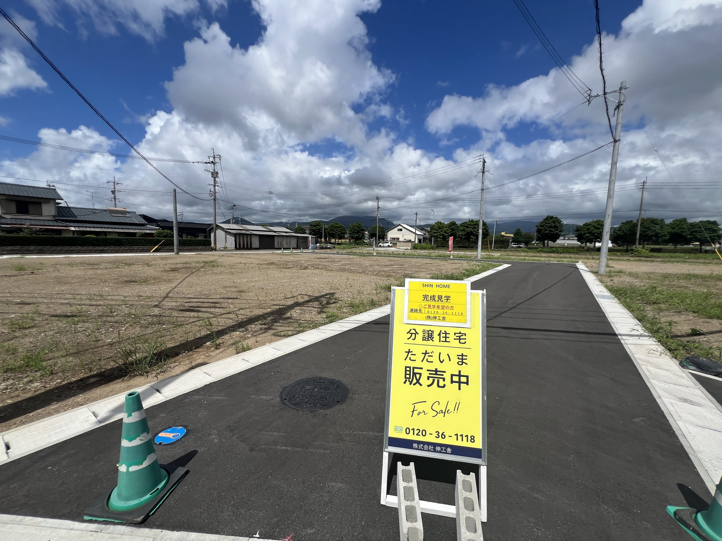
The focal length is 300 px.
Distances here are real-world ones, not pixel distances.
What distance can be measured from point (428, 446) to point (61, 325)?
803 cm

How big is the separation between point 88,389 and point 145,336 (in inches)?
82.4

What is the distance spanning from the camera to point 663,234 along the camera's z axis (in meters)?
68.0

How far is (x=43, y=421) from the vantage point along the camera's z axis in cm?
323

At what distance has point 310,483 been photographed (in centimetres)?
245

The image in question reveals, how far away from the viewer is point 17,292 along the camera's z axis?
9703 millimetres

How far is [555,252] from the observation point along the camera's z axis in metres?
50.8

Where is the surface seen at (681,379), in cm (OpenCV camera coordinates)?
(469, 159, 438)

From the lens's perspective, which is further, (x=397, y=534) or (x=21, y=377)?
(x=21, y=377)

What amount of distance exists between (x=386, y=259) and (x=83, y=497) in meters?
29.1

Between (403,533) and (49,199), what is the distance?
168ft

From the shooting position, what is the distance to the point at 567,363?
16.1 feet

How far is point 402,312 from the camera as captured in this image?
8.73 ft

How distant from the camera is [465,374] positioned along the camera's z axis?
245cm

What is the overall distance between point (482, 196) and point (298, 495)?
119ft

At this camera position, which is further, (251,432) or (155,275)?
(155,275)

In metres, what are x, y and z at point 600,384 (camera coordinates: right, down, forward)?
(3.37, 1.61, 4.21)

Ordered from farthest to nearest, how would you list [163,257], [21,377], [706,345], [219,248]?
1. [219,248]
2. [163,257]
3. [706,345]
4. [21,377]

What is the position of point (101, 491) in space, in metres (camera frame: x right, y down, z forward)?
(-2.04, 1.74, 2.35)

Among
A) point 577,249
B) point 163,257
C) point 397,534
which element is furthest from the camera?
point 577,249

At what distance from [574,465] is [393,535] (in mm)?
1794

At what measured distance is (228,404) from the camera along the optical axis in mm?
3576

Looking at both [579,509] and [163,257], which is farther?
[163,257]
